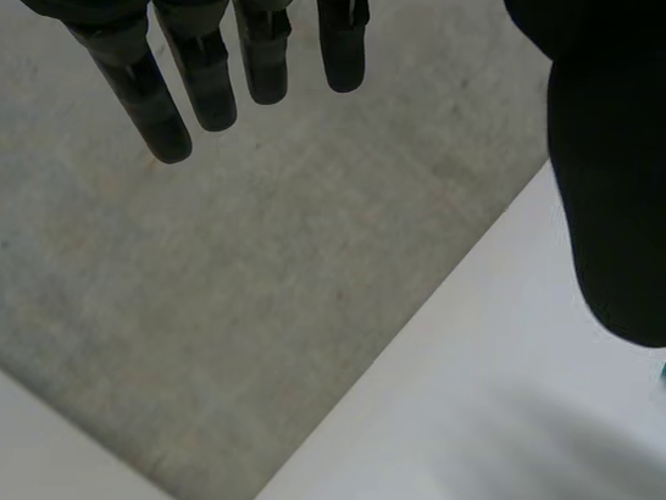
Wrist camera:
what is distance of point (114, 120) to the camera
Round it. Seen from the camera, point (114, 120) lies at a depth of 0.64 m.
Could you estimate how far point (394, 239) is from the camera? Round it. The range from the camera to point (394, 239) is 0.68 m.
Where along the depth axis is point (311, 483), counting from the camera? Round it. The distance from the camera to point (311, 483) is 0.54 m.
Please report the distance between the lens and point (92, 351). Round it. From the look of it, point (92, 351) is 0.64 m from the camera.
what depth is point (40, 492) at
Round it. The range from the camera to point (40, 492) is 0.50 m.
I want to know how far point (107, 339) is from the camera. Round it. Point (107, 339) has a depth from the camera of 0.64 m.
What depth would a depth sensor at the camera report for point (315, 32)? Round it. The estimated depth of point (315, 32) from the camera is 0.66 m.
